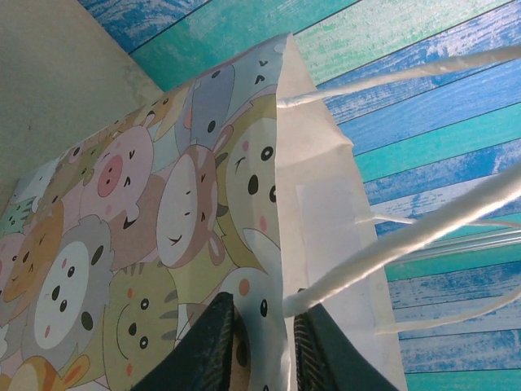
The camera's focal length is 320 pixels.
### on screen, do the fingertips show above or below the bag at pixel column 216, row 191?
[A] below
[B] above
A

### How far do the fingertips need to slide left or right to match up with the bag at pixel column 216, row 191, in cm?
1.8 cm left.

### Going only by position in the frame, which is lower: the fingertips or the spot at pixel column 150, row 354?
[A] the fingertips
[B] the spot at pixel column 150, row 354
B

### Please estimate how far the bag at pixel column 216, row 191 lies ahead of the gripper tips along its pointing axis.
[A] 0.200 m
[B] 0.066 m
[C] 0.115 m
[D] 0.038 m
D

